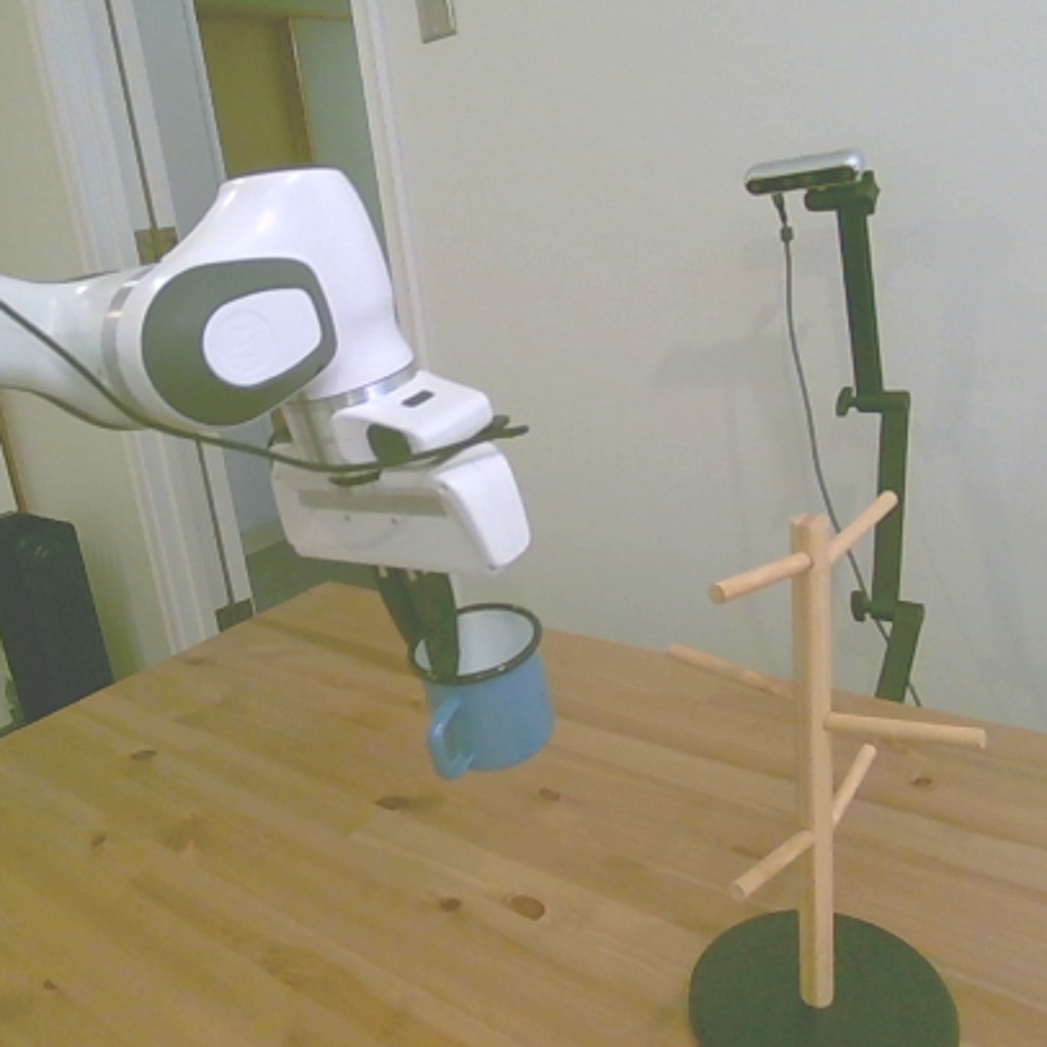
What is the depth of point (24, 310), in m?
0.572
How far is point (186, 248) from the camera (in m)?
0.533
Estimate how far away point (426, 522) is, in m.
0.612
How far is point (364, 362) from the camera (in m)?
0.590
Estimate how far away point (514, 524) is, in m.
0.592
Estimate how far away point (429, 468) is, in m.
0.576
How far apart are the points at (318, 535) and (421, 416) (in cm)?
16.1
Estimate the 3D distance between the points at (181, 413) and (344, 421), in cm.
9.8
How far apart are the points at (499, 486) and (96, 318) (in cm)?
24.0
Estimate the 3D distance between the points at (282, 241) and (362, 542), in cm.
20.7
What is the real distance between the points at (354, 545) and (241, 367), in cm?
18.4
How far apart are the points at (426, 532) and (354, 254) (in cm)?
17.0
